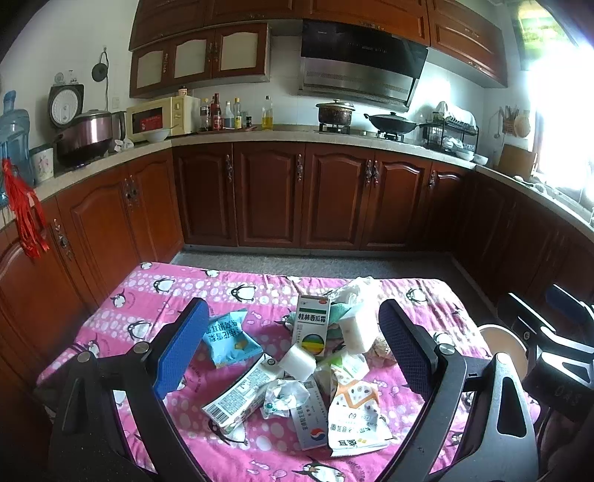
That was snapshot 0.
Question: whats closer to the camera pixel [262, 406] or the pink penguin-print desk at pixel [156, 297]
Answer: pixel [262, 406]

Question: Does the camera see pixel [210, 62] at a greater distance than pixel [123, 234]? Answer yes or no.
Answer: yes

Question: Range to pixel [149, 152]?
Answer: approx. 92.7 centimetres

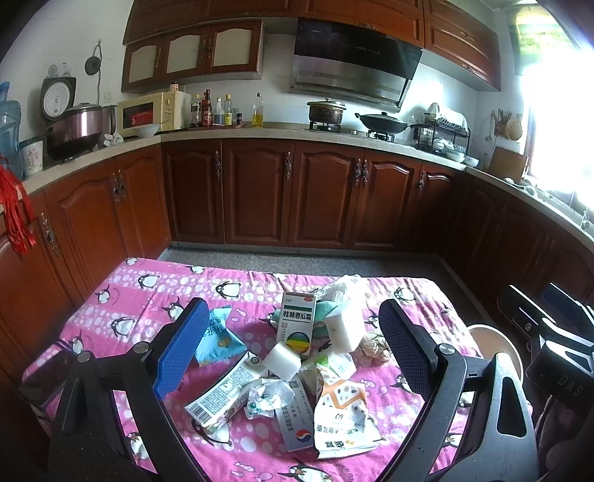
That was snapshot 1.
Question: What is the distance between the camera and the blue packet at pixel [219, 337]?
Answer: approx. 31.1 centimetres

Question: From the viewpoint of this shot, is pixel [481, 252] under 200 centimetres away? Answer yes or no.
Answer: yes

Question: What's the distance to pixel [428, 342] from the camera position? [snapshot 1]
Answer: approx. 7.5 centimetres

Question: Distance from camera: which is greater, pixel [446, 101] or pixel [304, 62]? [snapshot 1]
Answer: pixel [446, 101]

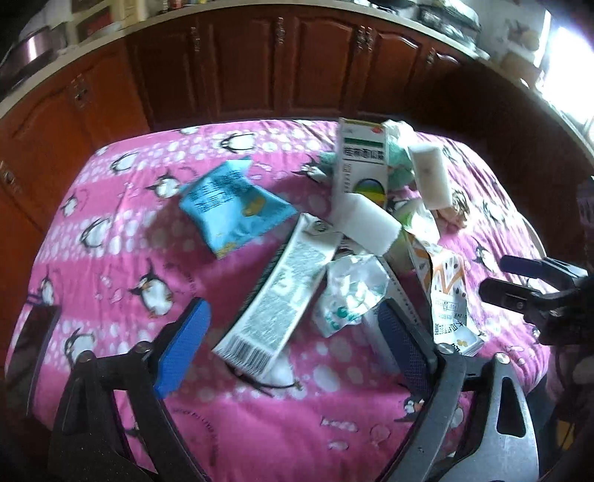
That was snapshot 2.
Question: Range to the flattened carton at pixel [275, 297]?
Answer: approx. 13.9 centimetres

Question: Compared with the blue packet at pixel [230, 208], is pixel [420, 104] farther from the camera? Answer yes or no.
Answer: yes

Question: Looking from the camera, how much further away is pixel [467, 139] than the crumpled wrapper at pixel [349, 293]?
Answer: approx. 93.6 centimetres

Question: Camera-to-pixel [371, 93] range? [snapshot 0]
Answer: approx. 141.5 centimetres

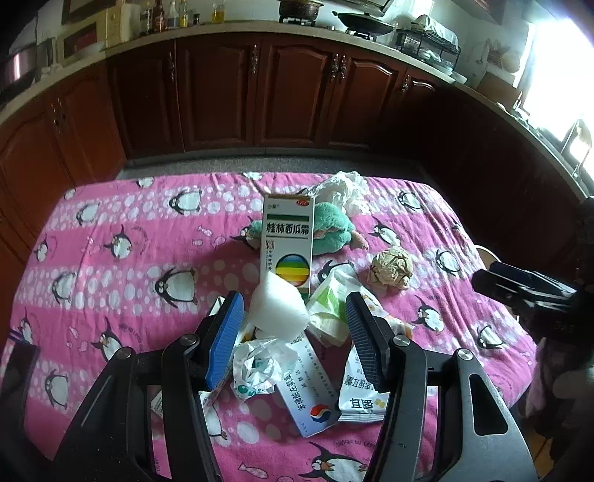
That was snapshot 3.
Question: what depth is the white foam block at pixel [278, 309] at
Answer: approx. 16.7 centimetres

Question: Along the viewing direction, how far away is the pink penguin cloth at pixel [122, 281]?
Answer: approx. 22.1 centimetres

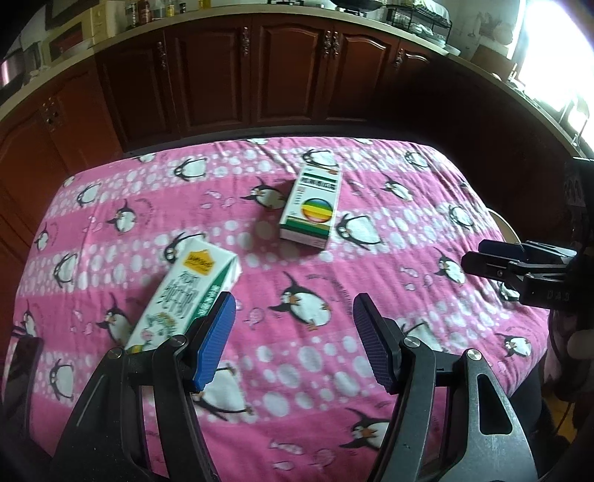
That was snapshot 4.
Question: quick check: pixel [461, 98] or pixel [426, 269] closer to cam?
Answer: pixel [426, 269]

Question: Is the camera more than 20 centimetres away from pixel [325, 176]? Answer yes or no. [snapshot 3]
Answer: yes

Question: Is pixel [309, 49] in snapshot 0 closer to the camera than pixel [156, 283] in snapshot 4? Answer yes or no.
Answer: no

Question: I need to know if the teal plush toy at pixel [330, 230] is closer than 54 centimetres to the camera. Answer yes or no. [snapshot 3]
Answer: yes

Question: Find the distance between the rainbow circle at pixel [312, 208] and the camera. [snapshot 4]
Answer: approx. 23.5 centimetres

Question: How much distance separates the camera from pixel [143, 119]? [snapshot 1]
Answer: approx. 112.7 centimetres

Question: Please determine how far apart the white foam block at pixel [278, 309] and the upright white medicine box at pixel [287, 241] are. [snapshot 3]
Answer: approx. 7.7 centimetres

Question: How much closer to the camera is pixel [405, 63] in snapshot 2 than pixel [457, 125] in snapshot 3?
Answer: 16.1 centimetres

